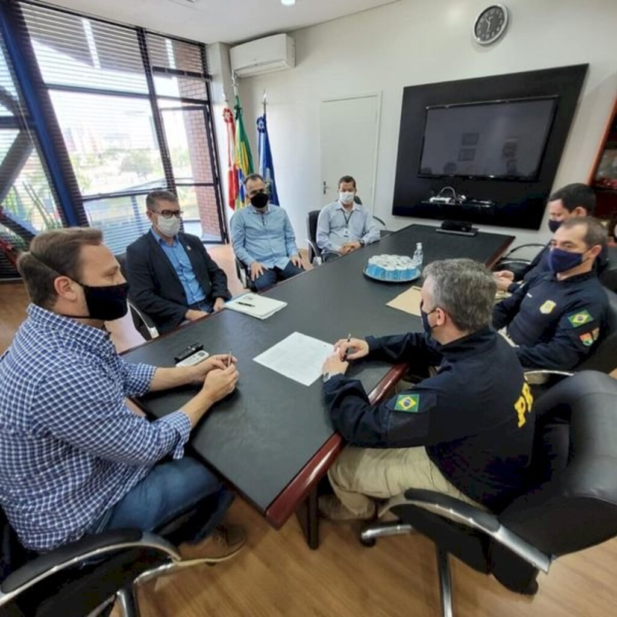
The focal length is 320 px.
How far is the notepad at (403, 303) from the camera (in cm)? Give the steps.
Edge pixels: (386, 304), (420, 303)
Actual size ≈ 17.2 cm
Apparent size = √((420 − 386)² + (304 − 303)²) = 34 px
Depth = focal length × actual size ÷ apparent size = 320 × 17.2 ÷ 34 = 161.9 cm
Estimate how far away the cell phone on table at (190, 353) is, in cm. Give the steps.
Edge pixels: (174, 361), (203, 345)
Actual size ≈ 12.9 cm
Apparent size = √((203 − 174)² + (361 − 345)²) = 33 px
Depth = focal length × actual size ÷ apparent size = 320 × 12.9 ÷ 33 = 125.1 cm
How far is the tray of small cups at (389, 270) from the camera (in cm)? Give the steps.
Edge pixels: (364, 266), (421, 271)
Actual size ≈ 32.9 cm
Apparent size = √((421 − 364)² + (271 − 266)²) = 57 px
Depth = focal length × actual size ÷ apparent size = 320 × 32.9 ÷ 57 = 184.7 cm
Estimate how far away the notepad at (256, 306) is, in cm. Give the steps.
Edge pixels: (225, 307), (286, 303)
Actual size ≈ 30.6 cm
Apparent size = √((286 − 225)² + (307 − 303)²) = 61 px
Depth = focal length × actual size ÷ apparent size = 320 × 30.6 ÷ 61 = 160.5 cm
